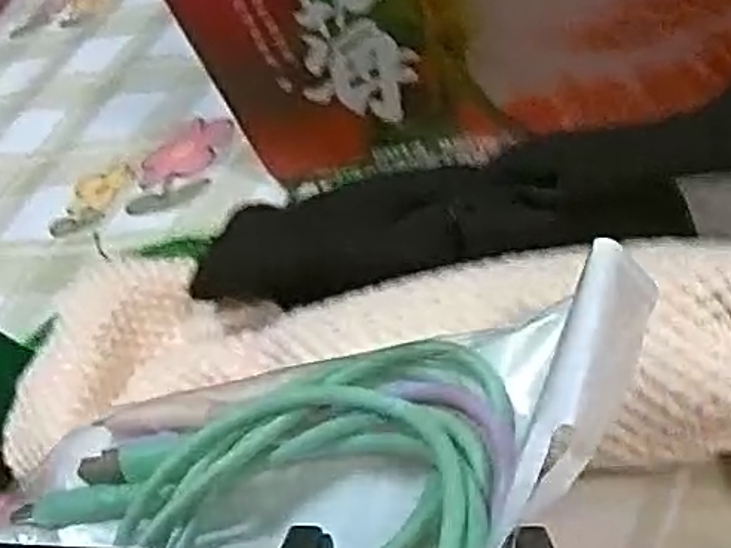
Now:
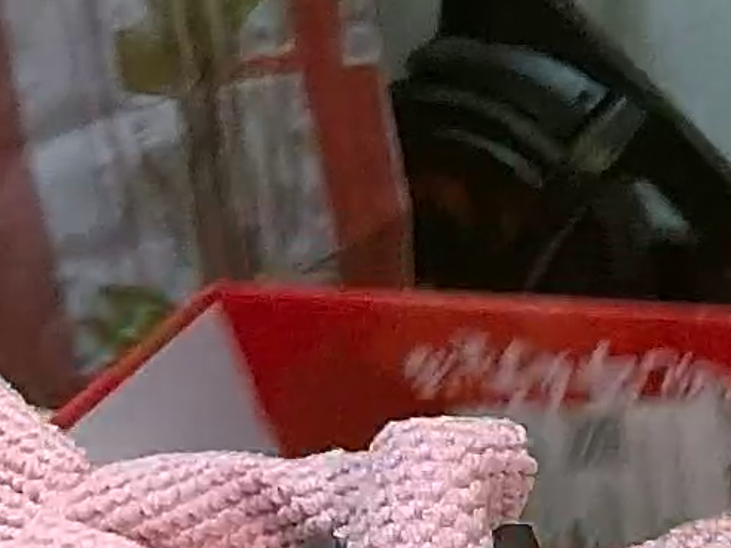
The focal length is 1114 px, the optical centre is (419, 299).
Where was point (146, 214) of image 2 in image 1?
out of view
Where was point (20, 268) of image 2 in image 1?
out of view
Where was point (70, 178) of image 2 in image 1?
out of view
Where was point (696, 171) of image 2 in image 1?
out of view
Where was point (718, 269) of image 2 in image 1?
out of view
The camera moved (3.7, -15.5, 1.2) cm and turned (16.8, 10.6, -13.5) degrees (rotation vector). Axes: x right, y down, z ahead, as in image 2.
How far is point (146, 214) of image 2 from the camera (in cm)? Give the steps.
In image 1: out of view, so can't triangulate
Depth by eye ≈ 90.6 cm
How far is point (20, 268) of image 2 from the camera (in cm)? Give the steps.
In image 1: out of view, so can't triangulate
Depth by eye ≈ 81.9 cm
